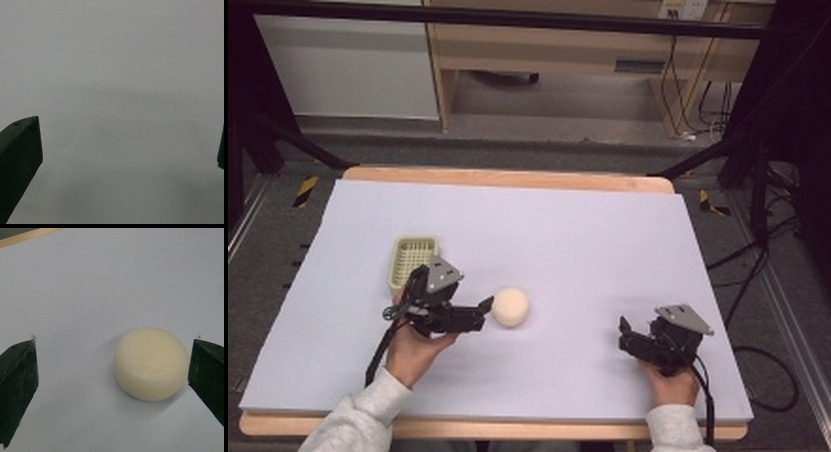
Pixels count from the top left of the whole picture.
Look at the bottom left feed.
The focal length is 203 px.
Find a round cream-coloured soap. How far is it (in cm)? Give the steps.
Position in the image: (151, 363)
Edge pixels: (148, 400), (154, 328)
Apparent span = sqrt((154 - 148)^2 + (400 - 328)^2) = 72 px
Physical span: about 6.5 cm
Depth = focal length * physical span / apparent span = 203 * 6.5 / 72 = 18.3 cm
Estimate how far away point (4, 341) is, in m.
0.23
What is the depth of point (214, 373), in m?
0.08
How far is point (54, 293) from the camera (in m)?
0.27
